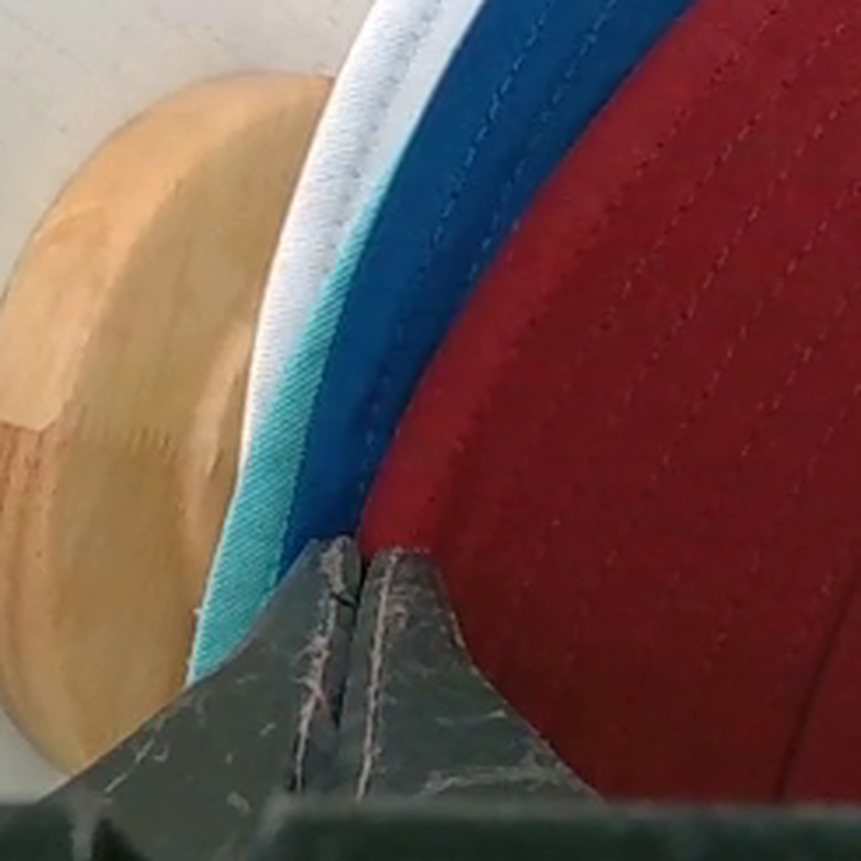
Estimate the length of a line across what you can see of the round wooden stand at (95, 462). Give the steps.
True size ≈ 11.9 cm
Opposite edges: (28, 736), (188, 84)
Size in the image = √((188 − 28)² + (736 − 84)²) = 671 px
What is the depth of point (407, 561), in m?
0.137
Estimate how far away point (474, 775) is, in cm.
8.4
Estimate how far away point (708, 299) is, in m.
0.169
